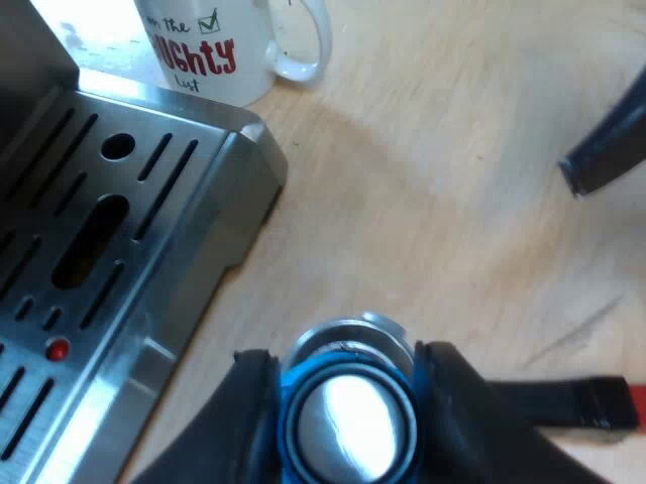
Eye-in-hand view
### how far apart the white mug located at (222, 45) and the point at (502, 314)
About 8.9 inches.

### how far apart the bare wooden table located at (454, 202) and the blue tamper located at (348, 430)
About 11.1 inches.

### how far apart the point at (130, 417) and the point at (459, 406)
About 8.9 inches.

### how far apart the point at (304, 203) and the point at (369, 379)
About 10.9 inches.

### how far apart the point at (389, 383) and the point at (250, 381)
About 0.9 inches.

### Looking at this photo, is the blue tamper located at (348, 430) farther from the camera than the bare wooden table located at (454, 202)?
Nope.

